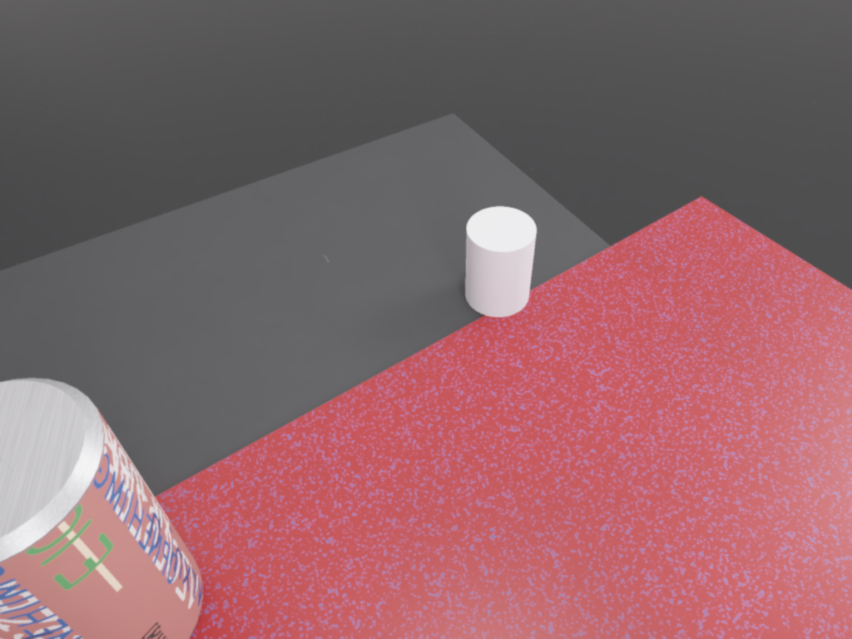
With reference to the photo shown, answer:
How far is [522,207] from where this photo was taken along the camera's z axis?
0.47 metres

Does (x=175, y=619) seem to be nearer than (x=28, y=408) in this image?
No

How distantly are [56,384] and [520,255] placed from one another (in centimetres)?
22.9

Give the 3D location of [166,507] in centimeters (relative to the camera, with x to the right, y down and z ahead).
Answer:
(-12.1, 8.7, 32.5)

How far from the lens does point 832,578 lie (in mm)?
294

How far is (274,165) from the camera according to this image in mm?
2132

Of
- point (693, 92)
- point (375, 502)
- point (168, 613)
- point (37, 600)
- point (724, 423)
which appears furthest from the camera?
point (693, 92)

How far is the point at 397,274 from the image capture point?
0.43m

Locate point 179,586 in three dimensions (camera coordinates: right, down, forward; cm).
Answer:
(-9.4, 10.2, 26.6)

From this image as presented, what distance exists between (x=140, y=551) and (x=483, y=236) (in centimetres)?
22.4

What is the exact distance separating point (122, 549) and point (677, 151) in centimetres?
216.8

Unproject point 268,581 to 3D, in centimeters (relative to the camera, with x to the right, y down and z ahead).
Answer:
(-6.8, 11.3, 30.0)

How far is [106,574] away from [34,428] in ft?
0.17

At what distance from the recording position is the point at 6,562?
0.19m

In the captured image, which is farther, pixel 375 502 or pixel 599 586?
pixel 375 502

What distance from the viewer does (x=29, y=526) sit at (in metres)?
0.19

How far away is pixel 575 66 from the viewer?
2491mm

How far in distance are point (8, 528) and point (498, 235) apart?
10.20 inches

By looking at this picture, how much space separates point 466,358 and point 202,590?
0.17 m

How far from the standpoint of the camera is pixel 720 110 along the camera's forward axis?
227.4 centimetres

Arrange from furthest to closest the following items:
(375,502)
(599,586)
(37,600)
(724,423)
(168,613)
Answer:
1. (724,423)
2. (375,502)
3. (599,586)
4. (168,613)
5. (37,600)

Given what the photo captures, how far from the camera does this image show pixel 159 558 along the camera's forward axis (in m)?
0.25

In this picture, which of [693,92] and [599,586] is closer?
[599,586]
